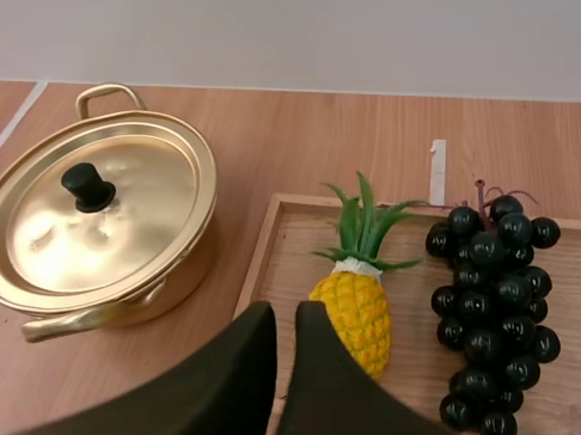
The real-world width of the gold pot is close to 16.2 cm.
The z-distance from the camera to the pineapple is 27.1 cm.
